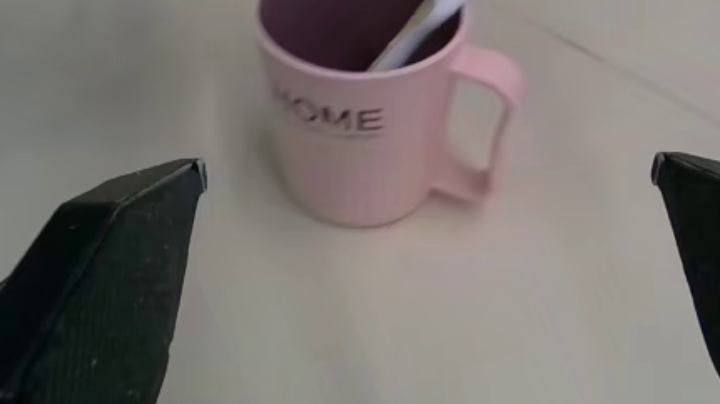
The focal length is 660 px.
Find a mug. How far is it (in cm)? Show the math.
Location: (360, 134)
Endpoints: (271, 102), (515, 64)
Apparent size = √((515 − 271)² + (102 − 64)²) = 247 px
Real size ≈ 9.2 cm
Distance from the camera = focal length × real size / apparent size = 660 × 9.2 / 247 = 24.6 cm
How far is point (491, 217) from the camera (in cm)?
29.2
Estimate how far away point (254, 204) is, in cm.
29.4
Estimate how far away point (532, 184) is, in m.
0.30
